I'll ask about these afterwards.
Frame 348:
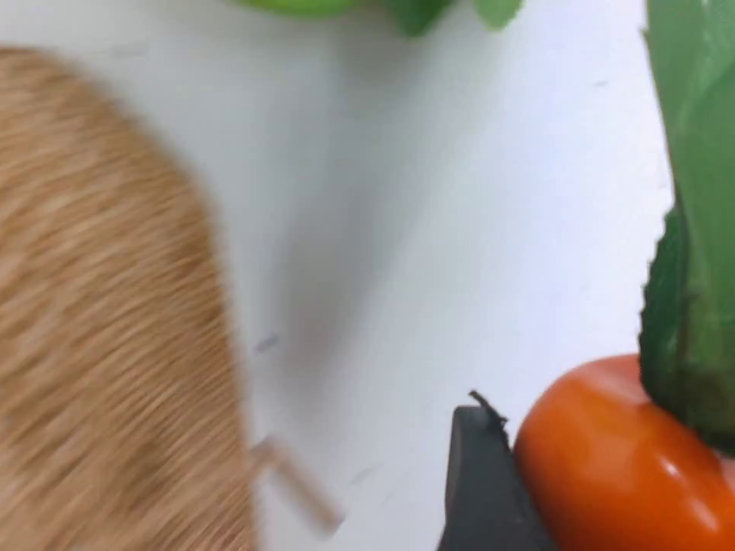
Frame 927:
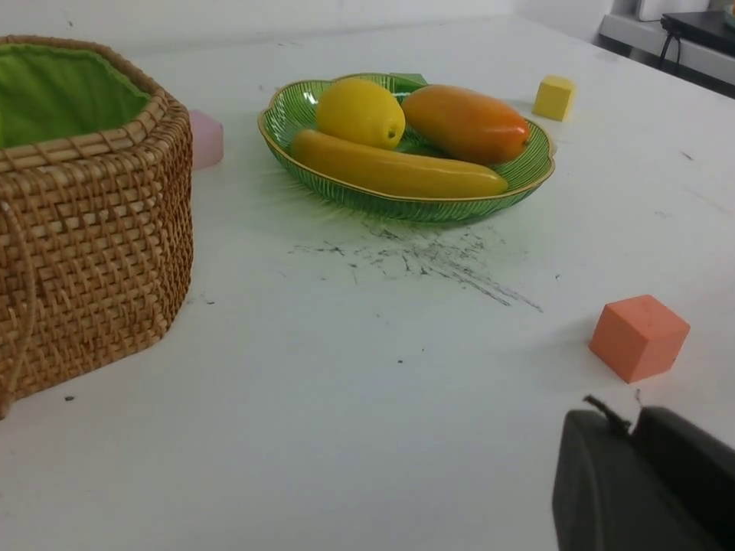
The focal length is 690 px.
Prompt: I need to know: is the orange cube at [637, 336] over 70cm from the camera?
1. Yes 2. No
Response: 2.

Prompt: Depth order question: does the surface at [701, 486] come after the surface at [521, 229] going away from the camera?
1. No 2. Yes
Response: 1.

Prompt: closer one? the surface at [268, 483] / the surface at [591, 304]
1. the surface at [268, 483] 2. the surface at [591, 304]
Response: 1.

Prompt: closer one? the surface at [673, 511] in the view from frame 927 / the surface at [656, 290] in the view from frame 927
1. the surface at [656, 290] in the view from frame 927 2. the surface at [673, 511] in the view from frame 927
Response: 2.

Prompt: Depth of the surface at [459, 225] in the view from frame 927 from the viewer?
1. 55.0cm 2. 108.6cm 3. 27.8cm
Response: 1.

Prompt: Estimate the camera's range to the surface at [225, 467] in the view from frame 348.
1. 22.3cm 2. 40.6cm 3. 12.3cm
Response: 1.

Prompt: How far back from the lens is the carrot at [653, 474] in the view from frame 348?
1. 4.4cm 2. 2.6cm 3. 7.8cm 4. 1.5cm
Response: 3.

